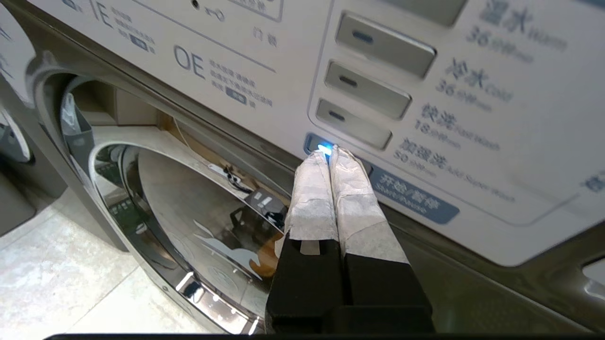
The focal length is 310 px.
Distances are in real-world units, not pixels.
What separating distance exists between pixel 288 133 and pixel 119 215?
435 millimetres

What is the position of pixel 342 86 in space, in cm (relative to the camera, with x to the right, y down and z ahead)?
(1.3, -2.8, 10.6)

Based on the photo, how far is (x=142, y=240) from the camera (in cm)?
51.9

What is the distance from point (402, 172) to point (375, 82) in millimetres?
39

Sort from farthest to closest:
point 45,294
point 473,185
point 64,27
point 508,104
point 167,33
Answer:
point 45,294 > point 64,27 > point 167,33 > point 473,185 > point 508,104

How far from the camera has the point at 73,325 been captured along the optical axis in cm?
81.3

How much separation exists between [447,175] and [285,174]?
73mm

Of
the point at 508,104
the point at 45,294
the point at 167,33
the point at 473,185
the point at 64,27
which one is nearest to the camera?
the point at 508,104

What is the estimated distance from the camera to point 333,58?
10.0 cm

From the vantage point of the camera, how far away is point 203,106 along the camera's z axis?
0.502ft

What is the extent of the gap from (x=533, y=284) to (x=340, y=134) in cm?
9.7

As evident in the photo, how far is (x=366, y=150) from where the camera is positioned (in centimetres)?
12.2

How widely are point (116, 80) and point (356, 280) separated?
17.8 cm

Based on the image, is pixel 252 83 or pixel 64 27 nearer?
pixel 252 83

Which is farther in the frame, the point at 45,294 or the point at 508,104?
the point at 45,294

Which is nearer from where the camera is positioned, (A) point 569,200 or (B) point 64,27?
(A) point 569,200

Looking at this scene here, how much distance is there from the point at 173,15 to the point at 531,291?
18.2 centimetres

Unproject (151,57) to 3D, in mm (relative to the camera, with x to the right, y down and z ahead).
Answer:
(-73, -53, 146)

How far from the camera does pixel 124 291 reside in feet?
2.902

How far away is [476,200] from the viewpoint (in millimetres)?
112

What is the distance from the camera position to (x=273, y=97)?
0.124m

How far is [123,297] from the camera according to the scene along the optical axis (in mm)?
876

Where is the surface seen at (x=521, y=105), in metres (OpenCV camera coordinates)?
(0.059, -0.017, 0.083)
